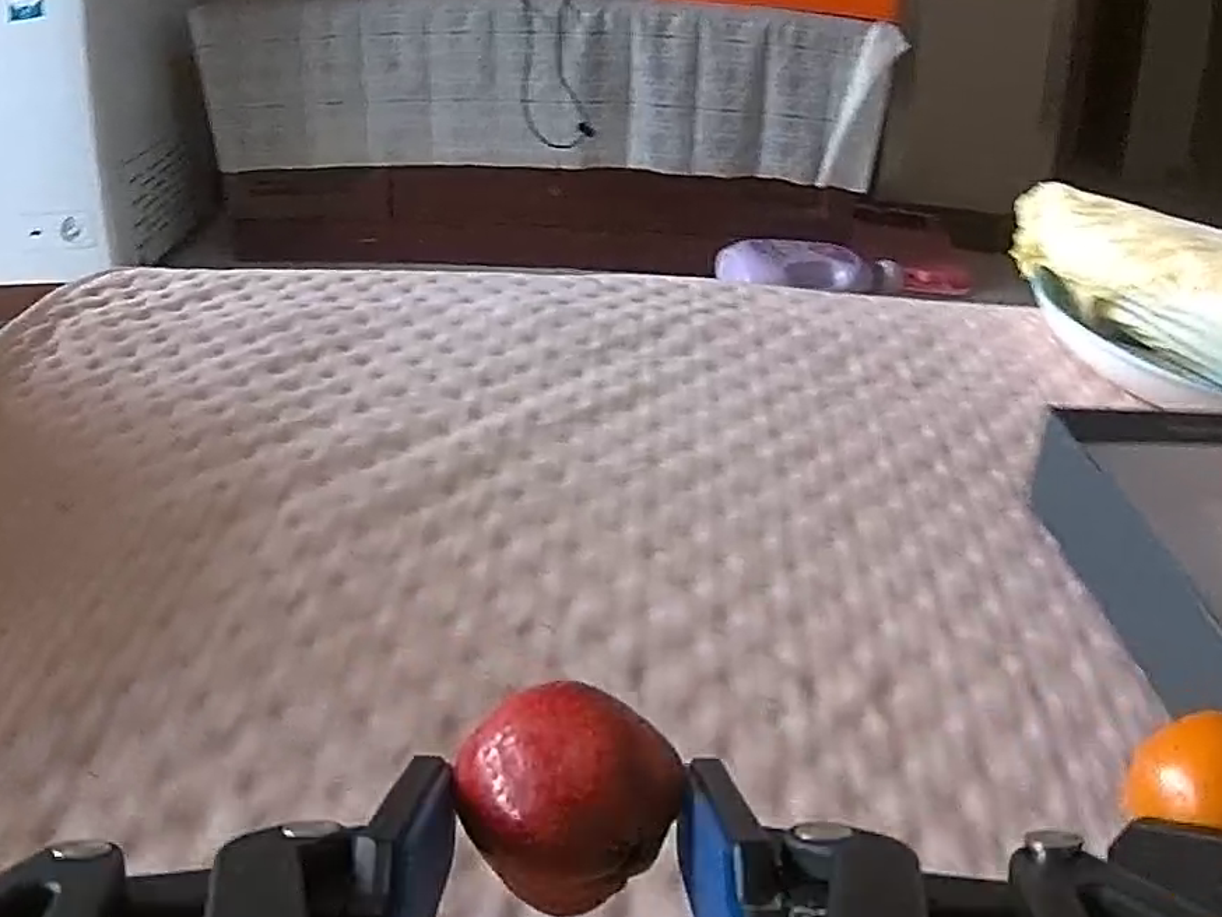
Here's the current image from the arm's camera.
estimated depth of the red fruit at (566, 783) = 0.136 meters.
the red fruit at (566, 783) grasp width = 0.029 meters.
